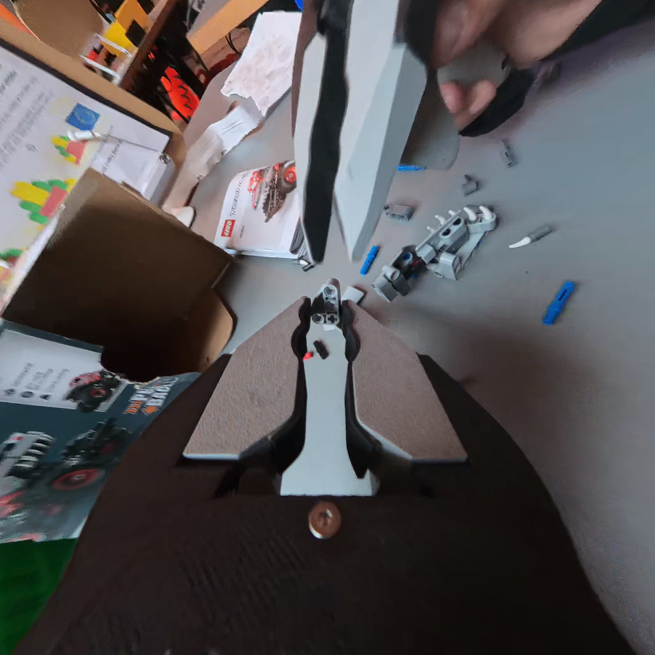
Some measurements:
Input: Which one is farther, camera-wise: the half-built grey lego model at x=440, y=248 or the grey table at x=530, y=390?
Output: half-built grey lego model
Input: Could you estimate how far the spot at x=45, y=438 is from the camera (inches)?
Output: 8.4
Input: camera to the spot at x=404, y=252 distance pls
Give it in inches.
Output: 6.7
Input: depth from camera for the spot at x=557, y=354
Give it in inches.
Output: 5.4
